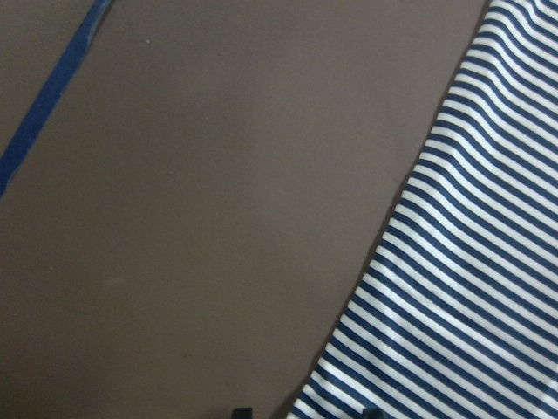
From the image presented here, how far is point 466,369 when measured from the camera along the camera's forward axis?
0.162 m

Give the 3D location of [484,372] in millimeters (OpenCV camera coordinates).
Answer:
(82, 64, 162)

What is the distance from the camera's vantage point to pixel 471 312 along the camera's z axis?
0.166 metres

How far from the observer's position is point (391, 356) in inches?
6.46

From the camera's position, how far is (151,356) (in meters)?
0.169

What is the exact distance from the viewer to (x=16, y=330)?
17.2cm

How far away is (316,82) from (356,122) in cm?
2.5

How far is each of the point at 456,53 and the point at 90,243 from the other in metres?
0.181

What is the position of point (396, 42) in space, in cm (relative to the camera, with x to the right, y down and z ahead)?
(5.2, -7.5, 18.1)

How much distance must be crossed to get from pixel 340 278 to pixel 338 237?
0.017 metres

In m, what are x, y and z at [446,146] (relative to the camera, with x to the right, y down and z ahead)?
(0.071, -0.028, 0.172)

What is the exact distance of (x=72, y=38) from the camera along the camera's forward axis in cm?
18.7

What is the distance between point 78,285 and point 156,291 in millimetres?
34

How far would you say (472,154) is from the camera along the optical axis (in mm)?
172

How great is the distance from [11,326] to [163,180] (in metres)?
0.089

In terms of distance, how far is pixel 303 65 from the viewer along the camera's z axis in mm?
181

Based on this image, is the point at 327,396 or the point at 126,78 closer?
the point at 327,396

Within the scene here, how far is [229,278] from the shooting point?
17.1cm

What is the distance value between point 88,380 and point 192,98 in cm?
12.8
